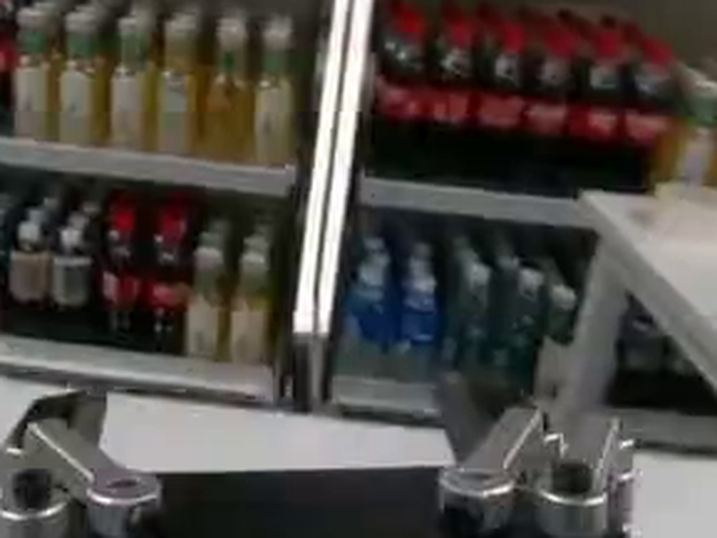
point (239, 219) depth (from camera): 141.7 centimeters.
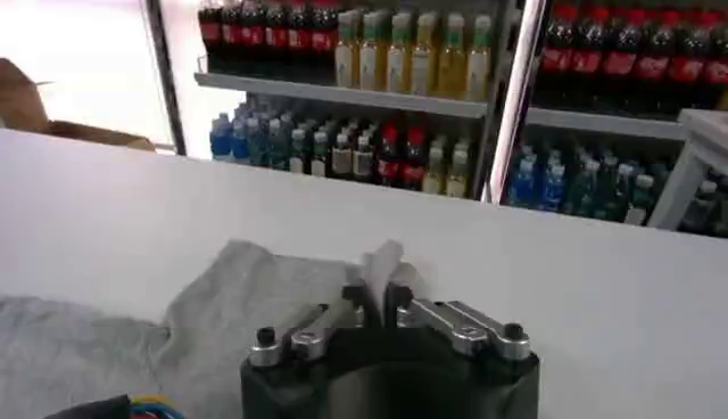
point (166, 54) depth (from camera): 113.5 centimeters.
